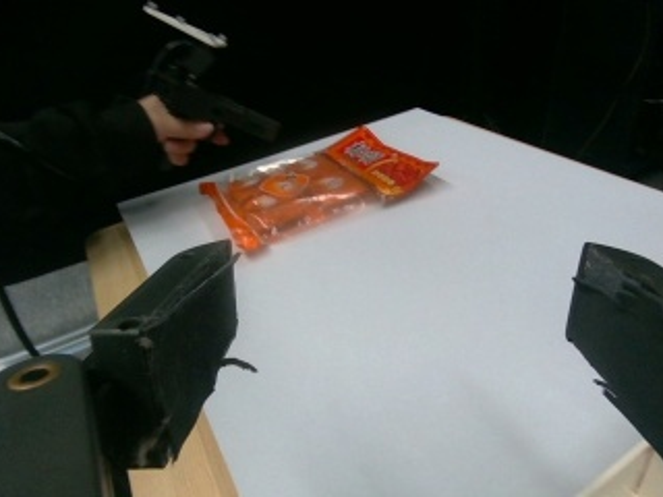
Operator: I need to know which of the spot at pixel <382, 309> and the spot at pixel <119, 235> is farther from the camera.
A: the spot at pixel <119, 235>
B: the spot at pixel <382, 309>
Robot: A
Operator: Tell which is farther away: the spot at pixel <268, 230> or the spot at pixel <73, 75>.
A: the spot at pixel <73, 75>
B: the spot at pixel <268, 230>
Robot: A
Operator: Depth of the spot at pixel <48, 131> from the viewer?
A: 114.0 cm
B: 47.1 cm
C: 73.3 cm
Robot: B
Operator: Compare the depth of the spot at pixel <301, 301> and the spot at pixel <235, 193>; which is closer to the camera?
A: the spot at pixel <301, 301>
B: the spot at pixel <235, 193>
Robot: A
